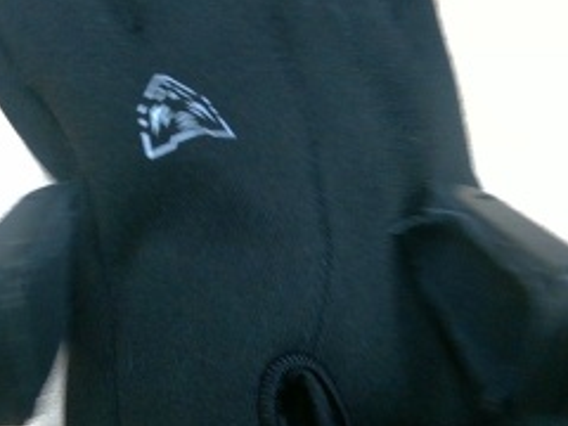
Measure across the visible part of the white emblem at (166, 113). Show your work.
True size ≈ 1.7 cm
Endpoints: (138, 121), (208, 102)
Apparent size = √((208 - 138)² + (121 - 102)²) = 73 px
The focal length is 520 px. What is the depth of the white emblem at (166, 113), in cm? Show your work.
Distance from the camera = focal length · true size / apparent size = 520 · 1.7 / 73 = 12.1 cm
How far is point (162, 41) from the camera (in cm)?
12.6
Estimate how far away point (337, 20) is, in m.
0.132
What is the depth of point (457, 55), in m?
0.122
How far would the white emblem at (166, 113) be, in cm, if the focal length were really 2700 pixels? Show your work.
Distance from the camera = focal length · true size / apparent size = 2700 · 1.7 / 73 = 62.9 cm
